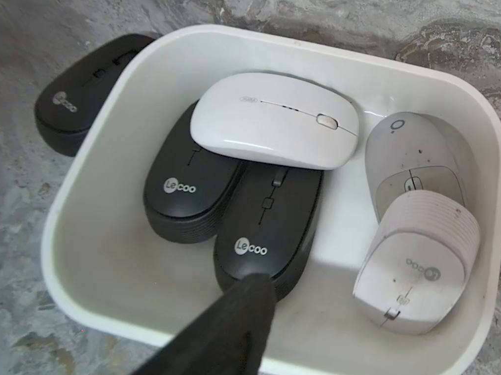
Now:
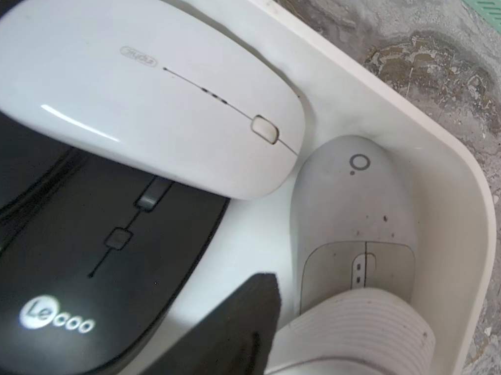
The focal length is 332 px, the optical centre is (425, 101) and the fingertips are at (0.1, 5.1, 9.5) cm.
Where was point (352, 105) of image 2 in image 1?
[377, 87]
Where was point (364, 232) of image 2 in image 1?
[407, 164]
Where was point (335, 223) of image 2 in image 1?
[386, 165]
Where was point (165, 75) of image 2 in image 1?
[262, 104]
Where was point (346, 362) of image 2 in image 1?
[399, 234]
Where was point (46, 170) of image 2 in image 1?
[231, 176]
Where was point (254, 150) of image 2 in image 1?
[323, 135]
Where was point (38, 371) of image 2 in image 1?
[249, 276]
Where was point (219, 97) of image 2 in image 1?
[293, 108]
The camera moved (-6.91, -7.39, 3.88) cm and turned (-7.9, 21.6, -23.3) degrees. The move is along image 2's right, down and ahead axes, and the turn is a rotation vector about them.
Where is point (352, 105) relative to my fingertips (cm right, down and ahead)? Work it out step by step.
In image 1: (377, 87)
Lens distortion: small
Corrected for the turn = (377, 87) rotated by (7.9, -21.6, 23.3) degrees = (258, -13)
Shift in y = -13 - 105 = -118 px
Pixels from centre = -13 - 101 = -114 px
Depth = (focal length · move down - pixels from centre · move ahead) / shift = (332 · (-7.39) - (-114) · 3.88) / (-118) = (-2453.48 - (-442.32)) / (-118) = -2011.16 / (-118) = 17.0 cm
Right of the camera = (x - centre x) · depth / focal length = (352 - 425) · 17.0 / 332 = -3.7 cm
Down from the camera = (y - centre y) · depth / focal length = (105 - 101) · 17.0 / 332 = 0.2 cm
Offset = (right, down, depth) - fingertips = (-3.7, 0.2, 17.0) - (0.1, 5.1, 9.5) = (-3.8, -4.9, 7.5) cm
Between the fingers? no
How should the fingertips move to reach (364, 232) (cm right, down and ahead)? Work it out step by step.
In image 1: (407, 164)
Lens distortion: small
Corrected for the turn = (407, 164) rotated by (7.9, -21.6, 23.3) degrees = (260, 82)
Shift in y = 82 - 232 = -150 px
Pixels from centre = 82 - 101 = -19 px
Depth = (focal length · move down - pixels from centre · move ahead) / shift = (332 · (-7.39) - (-19) · 3.88) / (-150) = (-2453.48 - (-73.72)) / (-150) = -2379.76 / (-150) = 15.9 cm
Right of the camera ≈ -2.9 cm
Down from the camera ≈ 5.9 cm
Offset = (right, down, depth) - fingertips = (-2.9, 5.9, 15.9) - (0.1, 5.1, 9.5) = (-3.0, 0.8, 6.4) cm
Between the fingers? no
